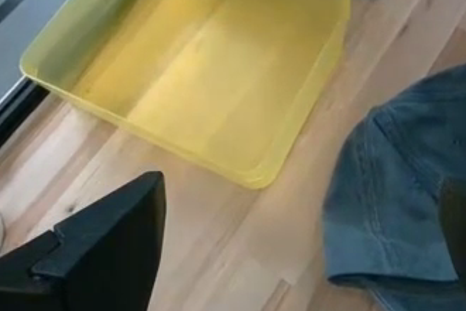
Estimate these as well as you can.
To place the grey hat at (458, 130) at the yellow bin at (187, 45), which direction across the image would it travel, left or right? left
The grey hat won't move. To reach it, does the yellow bin at (187, 45) go up or down in the image? down
Does a 20cm forward stroke of the gripper leave the fingertips short of the grey hat? yes
